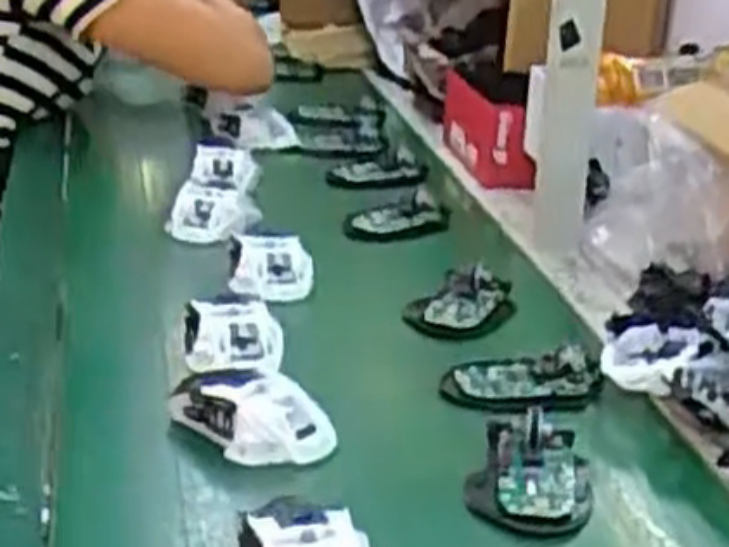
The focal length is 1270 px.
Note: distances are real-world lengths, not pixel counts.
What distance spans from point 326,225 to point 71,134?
1.027 feet

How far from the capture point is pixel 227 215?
1.127m

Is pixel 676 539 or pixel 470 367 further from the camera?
pixel 470 367

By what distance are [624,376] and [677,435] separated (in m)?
0.054

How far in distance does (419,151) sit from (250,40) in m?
0.218

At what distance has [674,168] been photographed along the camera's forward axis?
988mm

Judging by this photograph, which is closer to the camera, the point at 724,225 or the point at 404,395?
the point at 404,395

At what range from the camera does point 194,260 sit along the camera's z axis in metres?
1.110

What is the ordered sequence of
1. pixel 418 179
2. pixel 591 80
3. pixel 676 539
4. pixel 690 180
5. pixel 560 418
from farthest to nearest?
pixel 418 179 → pixel 591 80 → pixel 690 180 → pixel 560 418 → pixel 676 539

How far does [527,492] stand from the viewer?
0.732m

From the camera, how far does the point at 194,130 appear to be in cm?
148.0

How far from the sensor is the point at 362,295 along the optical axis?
1047mm

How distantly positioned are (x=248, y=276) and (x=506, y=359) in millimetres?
219

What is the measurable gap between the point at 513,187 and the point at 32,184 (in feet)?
1.528

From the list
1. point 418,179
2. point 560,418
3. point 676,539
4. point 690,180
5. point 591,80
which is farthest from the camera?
point 418,179

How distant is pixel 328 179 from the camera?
1280 millimetres

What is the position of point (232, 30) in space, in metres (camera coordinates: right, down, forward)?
(-0.138, -0.258, 1.372)

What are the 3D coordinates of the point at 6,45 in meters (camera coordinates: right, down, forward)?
(-0.357, -0.229, 1.321)

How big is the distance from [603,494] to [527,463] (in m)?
0.049

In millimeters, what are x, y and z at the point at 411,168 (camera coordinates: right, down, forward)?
(48, -107, 1296)

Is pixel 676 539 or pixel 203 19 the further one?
pixel 203 19

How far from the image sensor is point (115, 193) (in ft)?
4.102

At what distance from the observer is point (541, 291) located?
1.042 metres
